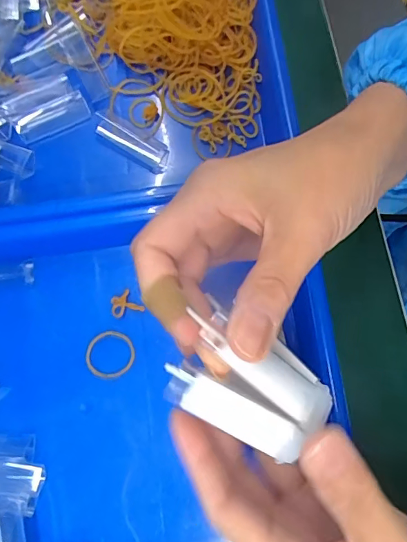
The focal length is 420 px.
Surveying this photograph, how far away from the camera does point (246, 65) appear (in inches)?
12.46

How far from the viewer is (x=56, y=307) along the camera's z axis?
294mm

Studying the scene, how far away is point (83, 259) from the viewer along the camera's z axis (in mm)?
293

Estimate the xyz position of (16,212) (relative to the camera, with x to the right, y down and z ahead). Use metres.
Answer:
(-0.127, -0.040, 0.285)

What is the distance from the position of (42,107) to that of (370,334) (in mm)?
309

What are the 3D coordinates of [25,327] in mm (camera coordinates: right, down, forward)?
(-123, 39, 291)

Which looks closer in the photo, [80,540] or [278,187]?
[278,187]

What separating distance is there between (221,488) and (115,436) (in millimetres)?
105

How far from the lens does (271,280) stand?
16.9 centimetres

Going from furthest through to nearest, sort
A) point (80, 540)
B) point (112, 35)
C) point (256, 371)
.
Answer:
point (112, 35), point (80, 540), point (256, 371)

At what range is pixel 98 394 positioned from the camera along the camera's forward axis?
11.15 inches

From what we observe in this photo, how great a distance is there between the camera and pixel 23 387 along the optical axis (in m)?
0.284

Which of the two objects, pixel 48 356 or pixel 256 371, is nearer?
pixel 256 371

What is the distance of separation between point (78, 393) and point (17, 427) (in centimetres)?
4.4

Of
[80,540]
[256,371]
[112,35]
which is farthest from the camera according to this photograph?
[112,35]

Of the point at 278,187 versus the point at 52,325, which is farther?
the point at 52,325

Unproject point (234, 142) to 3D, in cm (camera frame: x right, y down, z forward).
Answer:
(2.2, -9.4, 30.9)

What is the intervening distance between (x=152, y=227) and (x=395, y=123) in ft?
0.401

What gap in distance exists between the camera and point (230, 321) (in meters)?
0.166

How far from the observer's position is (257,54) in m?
0.317

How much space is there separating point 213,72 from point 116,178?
10.8 cm

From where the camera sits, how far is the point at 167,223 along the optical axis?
182 mm

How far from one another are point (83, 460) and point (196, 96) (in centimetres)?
26.5
